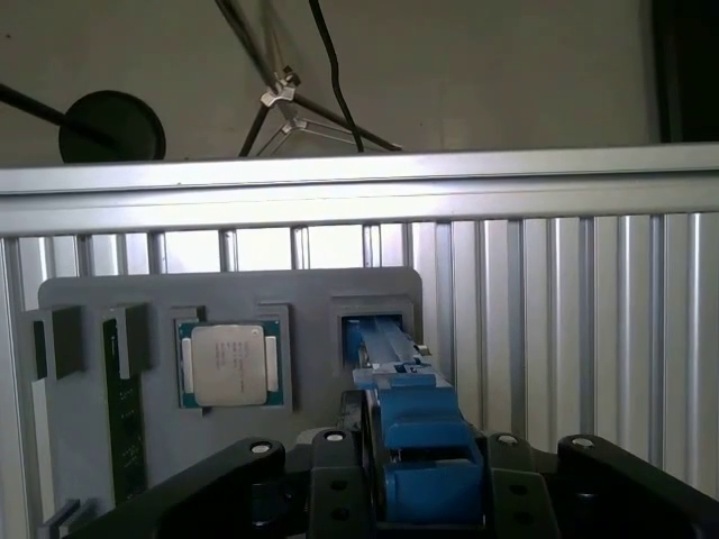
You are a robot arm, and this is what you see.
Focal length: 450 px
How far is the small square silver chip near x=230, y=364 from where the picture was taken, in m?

around 0.228 metres

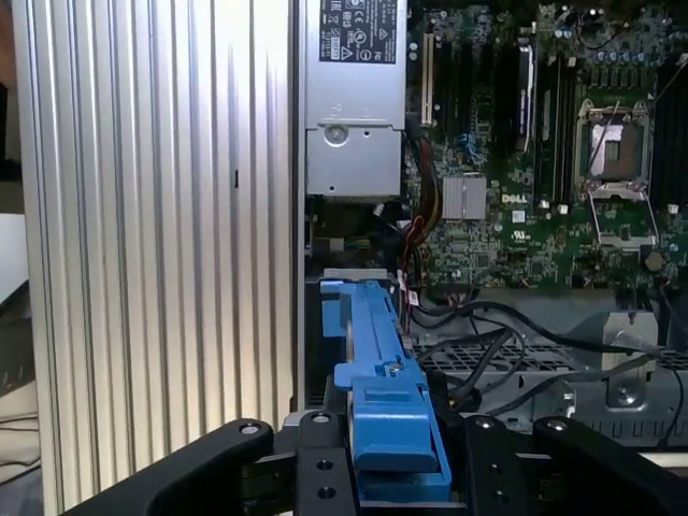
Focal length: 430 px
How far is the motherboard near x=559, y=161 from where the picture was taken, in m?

around 0.436 metres

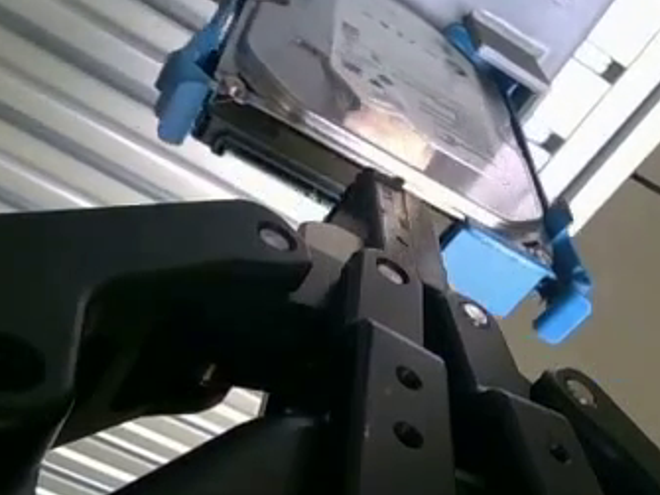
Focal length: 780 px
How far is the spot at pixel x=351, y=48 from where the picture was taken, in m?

around 0.226 metres

